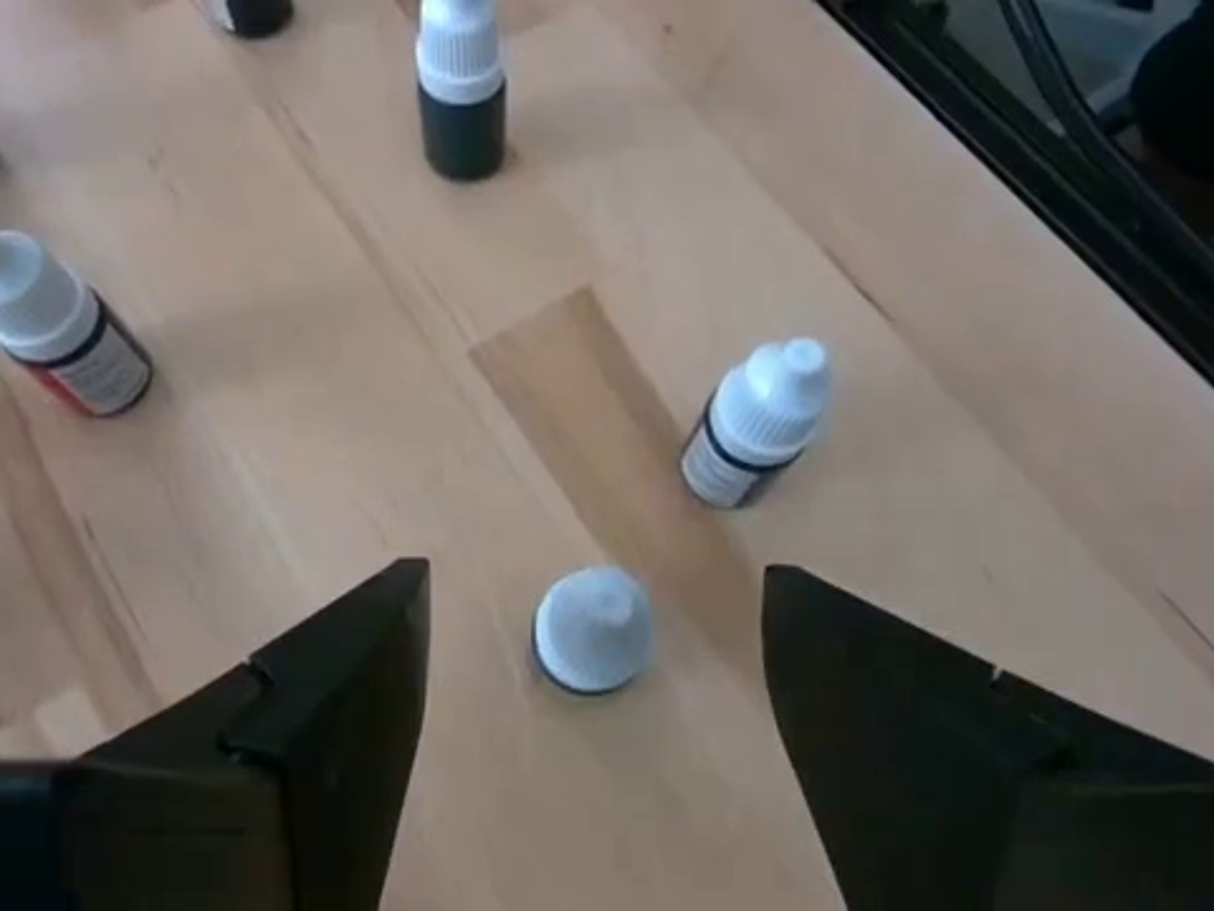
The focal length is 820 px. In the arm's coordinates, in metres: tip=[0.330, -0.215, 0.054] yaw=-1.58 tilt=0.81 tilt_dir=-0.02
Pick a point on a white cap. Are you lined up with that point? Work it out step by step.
White cap: at (595, 618)
Where the gripper would land if lowered vertically: (612, 608)
Gap right in the image ~ -0.002 m
Gap up in the image ~ -0.001 m
Image right, in the arm's axes = (cos(yaw), sin(yaw)) = (cos(-1.58), sin(-1.58)) = (-0.009, -1.000)
Image up, in the arm's axes = (-sin(yaw), cos(yaw)) = (1.000, -0.009)
Move = gap right * image right + gap up * image up = -0.002 * (-0.009, -1.000) + (-0.001) * (1.000, -0.009) = (-0.001, 0.002) m
New position = tip + move = (0.330, -0.215) + (-0.001, 0.002) = (0.329, -0.213) m
Distance to move = sqrt((-0.001)**2 + 0.002**2) = 0.002 m
Lined up (within 0.02 m)? 0.002 < 0.02, so yes
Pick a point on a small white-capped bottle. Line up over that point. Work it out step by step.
Small white-capped bottle: at (770, 403)
Where the gripper would land if lowered vertically: (612, 608)
Gap right in the image ~ 0.026 m
Gap up in the image ~ 0.033 m
Image right, in the arm's axes = (cos(yaw), sin(yaw)) = (cos(-1.58), sin(-1.58)) = (-0.009, -1.000)
Image up, in the arm's axes = (-sin(yaw), cos(yaw)) = (1.000, -0.009)
Move = gap right * image right + gap up * image up = 0.026 * (-0.009, -1.000) + 0.033 * (1.000, -0.009) = (0.033, -0.026) m
New position = tip + move = (0.330, -0.215) + (0.033, -0.026) = (0.363, -0.241) m
Distance to move = sqrt(0.033**2 + (-0.026)**2) = 0.042 m
Already lined up (within 0.02 m)? 0.042 >= 0.02, so no
